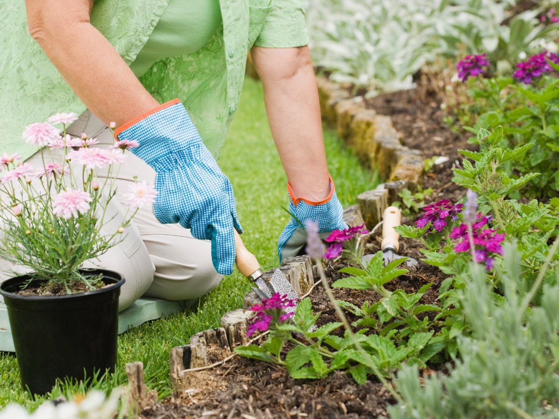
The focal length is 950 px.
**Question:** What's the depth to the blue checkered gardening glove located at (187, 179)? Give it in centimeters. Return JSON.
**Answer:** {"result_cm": 116.2}

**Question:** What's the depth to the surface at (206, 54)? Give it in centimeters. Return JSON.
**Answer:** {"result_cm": 146.5}

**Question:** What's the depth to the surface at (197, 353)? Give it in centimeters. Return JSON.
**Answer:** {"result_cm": 110.1}

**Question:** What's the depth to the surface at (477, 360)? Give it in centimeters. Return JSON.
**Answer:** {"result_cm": 88.4}

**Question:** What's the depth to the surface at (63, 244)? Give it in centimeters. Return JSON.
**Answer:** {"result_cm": 107.1}

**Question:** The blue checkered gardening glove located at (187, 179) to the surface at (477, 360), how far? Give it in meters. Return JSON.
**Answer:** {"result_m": 0.442}

